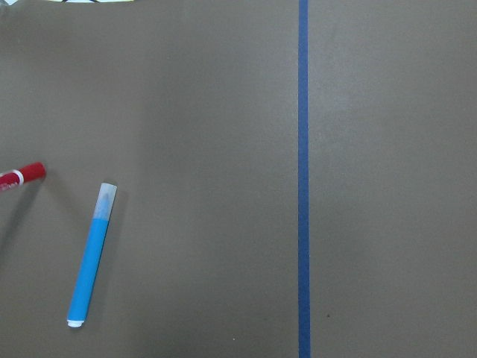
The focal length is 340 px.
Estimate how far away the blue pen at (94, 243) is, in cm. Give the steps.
True span ~ 13.3 cm
Edge pixels: (74, 326), (110, 184)
Apparent span = sqrt((110 - 74)**2 + (326 - 184)**2) = 146 px
Depth = focal length * true span / apparent span = 340 * 13.3 / 146 = 31.0 cm
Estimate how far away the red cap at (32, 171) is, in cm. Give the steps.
True span ~ 2.2 cm
Edge pixels: (23, 175), (44, 168)
Apparent span = sqrt((44 - 23)**2 + (175 - 168)**2) = 22 px
Depth = focal length * true span / apparent span = 340 * 2.2 / 22 = 34.0 cm
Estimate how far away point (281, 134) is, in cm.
35.0
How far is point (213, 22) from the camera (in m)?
0.395
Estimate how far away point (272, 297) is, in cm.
30.9
